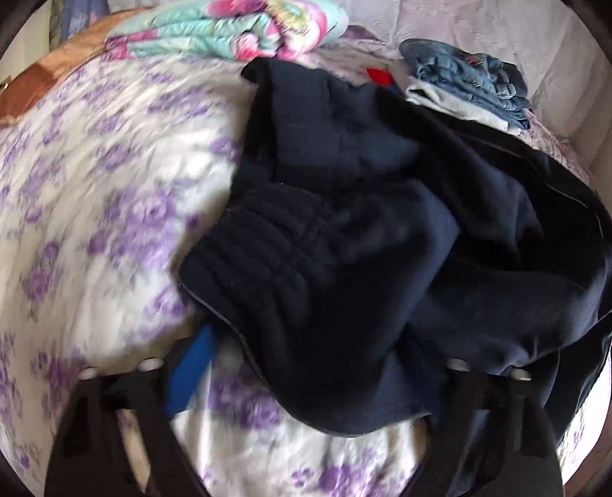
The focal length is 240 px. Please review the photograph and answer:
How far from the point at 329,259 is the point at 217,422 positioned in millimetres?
91

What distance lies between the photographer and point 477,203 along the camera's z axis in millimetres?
135

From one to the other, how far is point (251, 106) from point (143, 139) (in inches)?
3.73

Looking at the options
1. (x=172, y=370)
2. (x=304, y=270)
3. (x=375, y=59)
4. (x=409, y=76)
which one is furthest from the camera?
(x=375, y=59)

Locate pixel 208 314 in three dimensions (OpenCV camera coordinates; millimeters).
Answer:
(-44, 30, 101)

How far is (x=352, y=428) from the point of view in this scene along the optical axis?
0.230 feet

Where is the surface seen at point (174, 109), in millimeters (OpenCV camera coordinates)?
(-118, -127, 170)

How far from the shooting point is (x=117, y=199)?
0.361ft

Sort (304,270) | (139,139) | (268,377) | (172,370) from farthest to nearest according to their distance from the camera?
(139,139)
(304,270)
(268,377)
(172,370)

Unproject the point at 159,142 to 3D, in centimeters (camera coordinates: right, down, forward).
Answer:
(-10.8, -8.0, 14.4)

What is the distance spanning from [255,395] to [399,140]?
18.3 centimetres

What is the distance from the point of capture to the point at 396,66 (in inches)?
12.00

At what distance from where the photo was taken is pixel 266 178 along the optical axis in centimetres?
14.5

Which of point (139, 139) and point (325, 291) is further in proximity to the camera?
point (139, 139)

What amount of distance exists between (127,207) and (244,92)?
163mm

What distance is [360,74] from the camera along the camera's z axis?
347mm

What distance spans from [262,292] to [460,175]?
15.0 centimetres

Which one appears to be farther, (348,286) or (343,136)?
(343,136)

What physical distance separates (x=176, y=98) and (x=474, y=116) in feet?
1.30

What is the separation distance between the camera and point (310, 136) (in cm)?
15.2

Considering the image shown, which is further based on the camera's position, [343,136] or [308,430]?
[343,136]

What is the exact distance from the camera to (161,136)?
147mm

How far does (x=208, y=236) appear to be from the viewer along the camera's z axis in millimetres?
112
